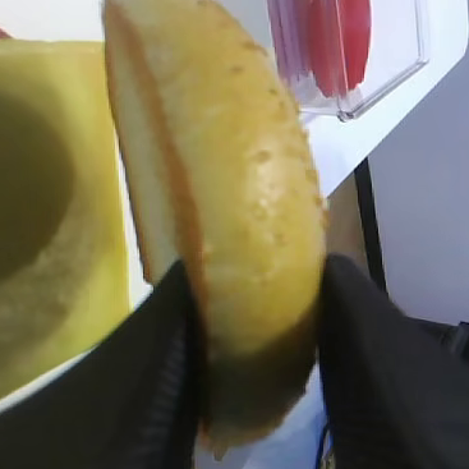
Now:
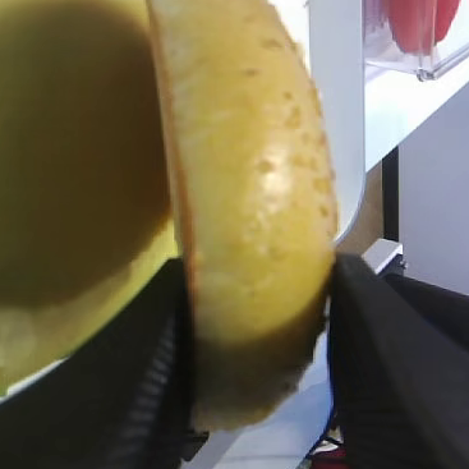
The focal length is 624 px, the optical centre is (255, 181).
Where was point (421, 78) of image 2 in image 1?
[342, 119]
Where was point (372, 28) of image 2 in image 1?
[297, 78]
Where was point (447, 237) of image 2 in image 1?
[436, 272]
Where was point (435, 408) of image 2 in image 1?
on the gripper
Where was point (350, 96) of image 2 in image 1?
hidden
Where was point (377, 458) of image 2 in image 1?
on the gripper
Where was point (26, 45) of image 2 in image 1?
out of view
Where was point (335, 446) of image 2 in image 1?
out of view
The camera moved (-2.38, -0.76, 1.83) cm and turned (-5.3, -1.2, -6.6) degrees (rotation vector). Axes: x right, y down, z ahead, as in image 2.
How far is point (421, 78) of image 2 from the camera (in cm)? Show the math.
In image 1: (342, 119)
Lens distortion: small
Corrected for the turn = (342, 119) rotated by (5.3, 1.2, 6.6) degrees = (367, 71)
Disparity in x = 367 - 421 = -54 px
Pixels from centre = 367 - 255 = 112 px
Depth = (focal length * move right - pixels from centre * move ahead) / disparity = (624 * (-2.38) - 112 * 1.83) / (-54) = (-1485.12 - 204.96) / (-54) = -1690.08 / (-54) = 31.3 cm
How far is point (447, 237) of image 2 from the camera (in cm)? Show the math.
In image 1: (436, 272)
Lens distortion: small
Corrected for the turn = (436, 272) rotated by (5.3, 1.2, 6.6) degrees = (440, 235)
Disparity in x = 440 - 447 = -7 px, too small to triangulate
Depth ≈ 254.8 cm
